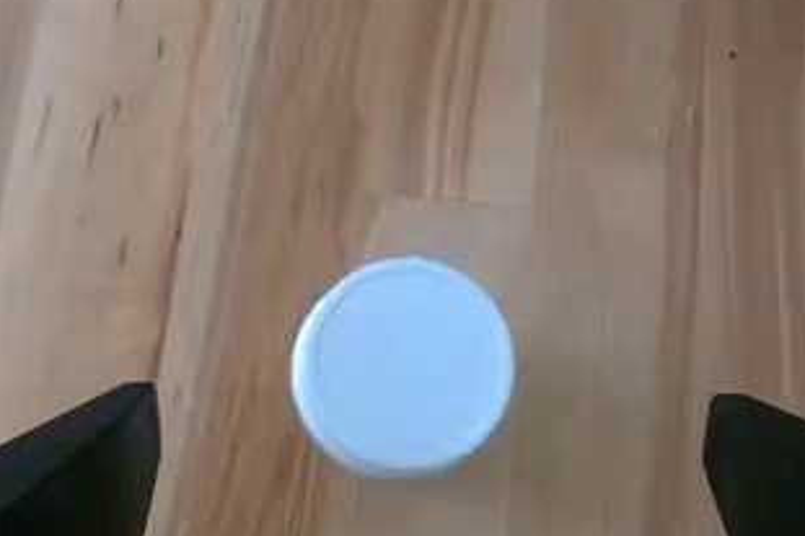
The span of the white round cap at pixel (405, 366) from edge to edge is 3.7 centimeters.
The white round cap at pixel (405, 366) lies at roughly 13.8 centimeters from the camera.
